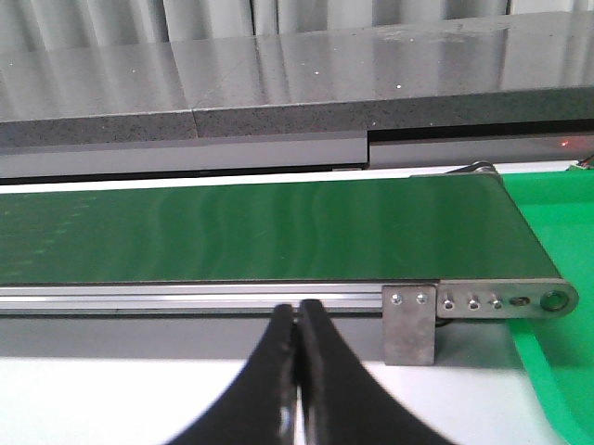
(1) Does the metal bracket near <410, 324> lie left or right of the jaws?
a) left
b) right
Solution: b
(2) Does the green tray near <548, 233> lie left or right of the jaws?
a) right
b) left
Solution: a
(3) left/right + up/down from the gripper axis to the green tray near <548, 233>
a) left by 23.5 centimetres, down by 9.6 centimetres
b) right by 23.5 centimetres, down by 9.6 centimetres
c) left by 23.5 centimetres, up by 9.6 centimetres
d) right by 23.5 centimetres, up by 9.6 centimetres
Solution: b
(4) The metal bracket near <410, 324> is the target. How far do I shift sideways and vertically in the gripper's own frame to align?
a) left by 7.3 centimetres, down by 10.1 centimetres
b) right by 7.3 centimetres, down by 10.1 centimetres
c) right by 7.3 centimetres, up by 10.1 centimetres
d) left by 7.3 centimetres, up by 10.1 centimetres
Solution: b
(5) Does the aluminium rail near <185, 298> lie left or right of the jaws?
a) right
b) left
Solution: b
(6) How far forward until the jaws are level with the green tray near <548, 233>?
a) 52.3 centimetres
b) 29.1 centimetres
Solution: b
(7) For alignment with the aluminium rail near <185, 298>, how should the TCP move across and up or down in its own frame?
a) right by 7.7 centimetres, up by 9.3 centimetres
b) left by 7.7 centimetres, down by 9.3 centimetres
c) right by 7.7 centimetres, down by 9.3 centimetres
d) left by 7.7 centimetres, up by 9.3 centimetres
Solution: b
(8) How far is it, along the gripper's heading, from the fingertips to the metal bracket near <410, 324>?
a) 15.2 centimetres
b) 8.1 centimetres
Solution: a
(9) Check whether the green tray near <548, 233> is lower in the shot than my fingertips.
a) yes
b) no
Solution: b
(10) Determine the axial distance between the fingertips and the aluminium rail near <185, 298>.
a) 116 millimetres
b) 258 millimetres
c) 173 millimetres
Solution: c
